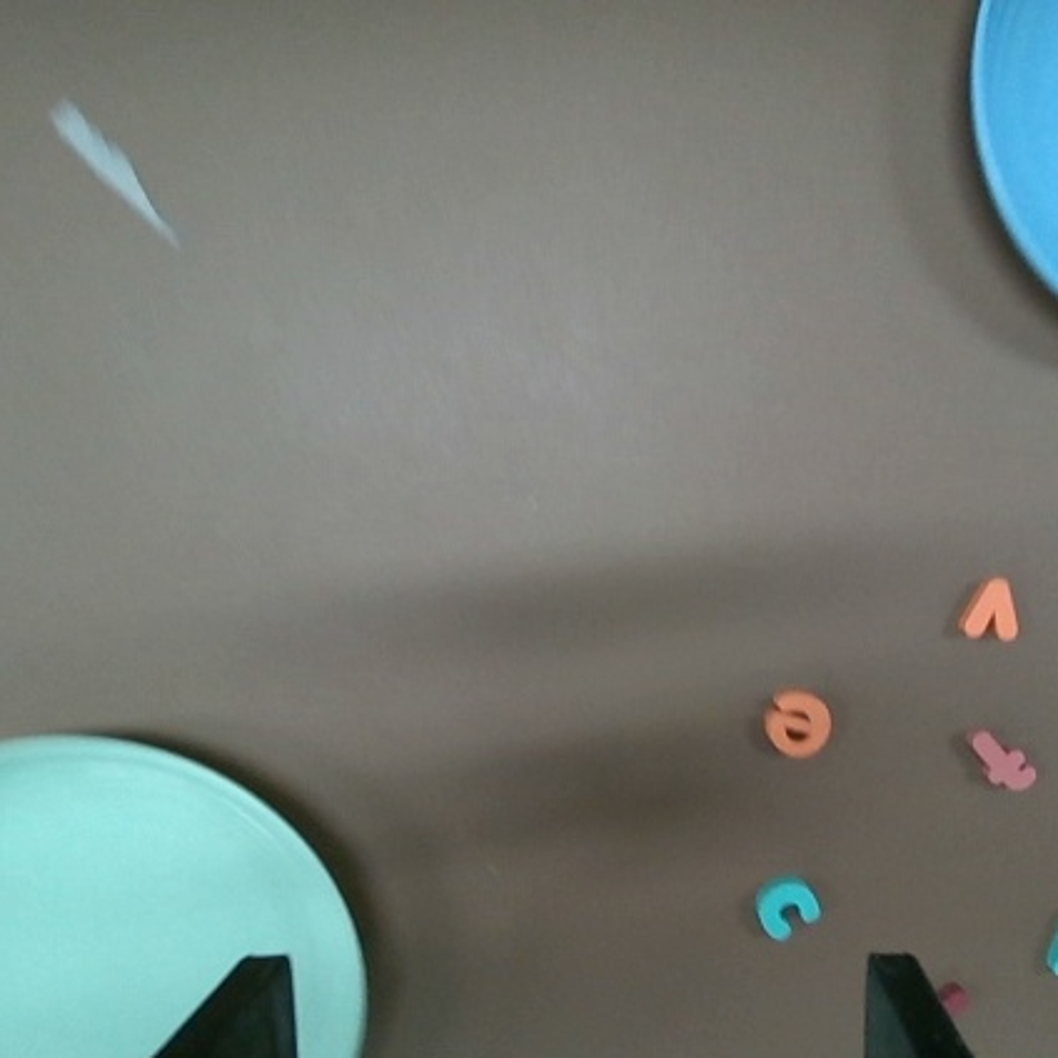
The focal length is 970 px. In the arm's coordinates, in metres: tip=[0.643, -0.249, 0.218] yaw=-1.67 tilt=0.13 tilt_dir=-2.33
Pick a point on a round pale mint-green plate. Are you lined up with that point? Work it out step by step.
Round pale mint-green plate: pixel (51, 897)
Going straight down, the gripper lands at: (560, 677)
Gap right in the image ≈ -0.197 m
Gap up in the image ≈ -0.076 m
Image right, in the arm's axes = (cos(yaw), sin(yaw)) = (cos(-1.67), sin(-1.67)) = (-0.099, -0.995)
Image up, in the arm's axes = (-sin(yaw), cos(yaw)) = (0.995, -0.099)
Move = gap right · image right + gap up · image up = -0.197 · (-0.099, -0.995) + (-0.076) · (0.995, -0.099) = (-0.056, 0.204) m
Target = tip + move = (0.643, -0.249) + (-0.056, 0.204) = (0.587, -0.045) m
Distance to move = √((-0.056)² + 0.204²) = 0.212 m
Lined up (within 0.02 m)? 0.212 ≥ 0.02, so no
